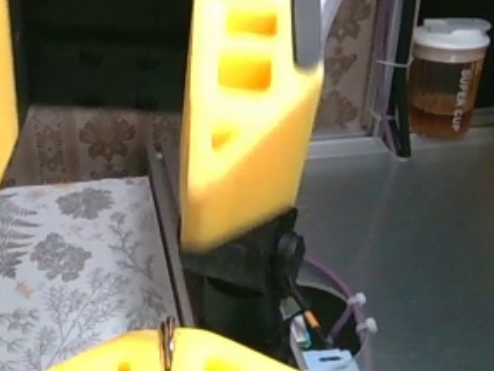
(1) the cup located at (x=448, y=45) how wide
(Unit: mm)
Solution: 83mm wide.
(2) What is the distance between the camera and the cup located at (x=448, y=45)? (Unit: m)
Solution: It's roughly 0.78m from the lens.
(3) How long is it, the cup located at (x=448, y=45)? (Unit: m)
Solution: I make the cup located at (x=448, y=45) about 0.14m.
